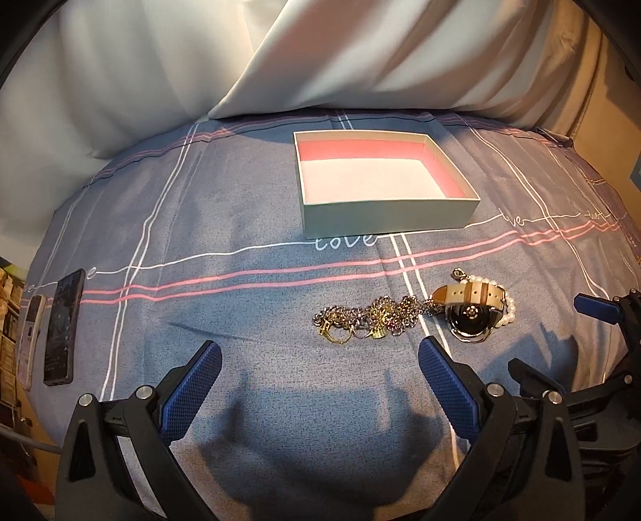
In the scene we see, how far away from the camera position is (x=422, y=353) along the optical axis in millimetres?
110

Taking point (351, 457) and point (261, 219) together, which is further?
point (261, 219)

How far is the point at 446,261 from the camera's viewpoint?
0.789 ft

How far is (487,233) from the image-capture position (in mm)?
257

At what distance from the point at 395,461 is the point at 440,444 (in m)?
0.037

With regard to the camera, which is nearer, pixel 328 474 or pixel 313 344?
pixel 328 474

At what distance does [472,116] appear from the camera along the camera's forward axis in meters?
0.457

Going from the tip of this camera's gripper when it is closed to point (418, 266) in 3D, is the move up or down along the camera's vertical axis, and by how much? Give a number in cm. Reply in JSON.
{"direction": "up", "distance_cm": 3.8}

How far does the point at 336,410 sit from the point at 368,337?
0.065 m

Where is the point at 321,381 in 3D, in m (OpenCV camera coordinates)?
(0.001, 0.083, 0.170)

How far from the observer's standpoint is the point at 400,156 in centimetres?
33.9

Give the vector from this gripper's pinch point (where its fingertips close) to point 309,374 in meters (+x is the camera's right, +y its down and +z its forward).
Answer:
(-0.007, 0.044, 0.043)

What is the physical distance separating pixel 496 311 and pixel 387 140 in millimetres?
277

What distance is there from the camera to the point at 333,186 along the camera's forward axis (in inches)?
11.89

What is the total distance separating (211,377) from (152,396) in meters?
0.040

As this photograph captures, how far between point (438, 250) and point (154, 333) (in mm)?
303

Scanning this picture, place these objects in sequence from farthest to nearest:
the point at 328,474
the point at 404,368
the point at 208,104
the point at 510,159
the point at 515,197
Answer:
the point at 208,104
the point at 510,159
the point at 515,197
the point at 404,368
the point at 328,474

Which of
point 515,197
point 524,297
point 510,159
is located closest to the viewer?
point 524,297

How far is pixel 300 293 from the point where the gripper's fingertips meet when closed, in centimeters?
8.9

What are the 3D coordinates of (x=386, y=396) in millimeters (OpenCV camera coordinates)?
(50, 94, 162)

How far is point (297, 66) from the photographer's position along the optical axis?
0.274 metres

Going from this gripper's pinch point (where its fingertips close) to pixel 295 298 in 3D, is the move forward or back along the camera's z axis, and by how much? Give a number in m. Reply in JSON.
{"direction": "forward", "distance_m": 0.083}

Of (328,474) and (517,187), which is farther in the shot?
(517,187)

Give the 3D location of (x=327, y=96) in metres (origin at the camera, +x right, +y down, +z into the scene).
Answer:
(0.013, -0.302, 0.351)

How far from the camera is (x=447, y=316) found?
19.7cm

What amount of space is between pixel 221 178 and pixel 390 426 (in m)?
0.359

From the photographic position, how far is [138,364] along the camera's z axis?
0.171 m
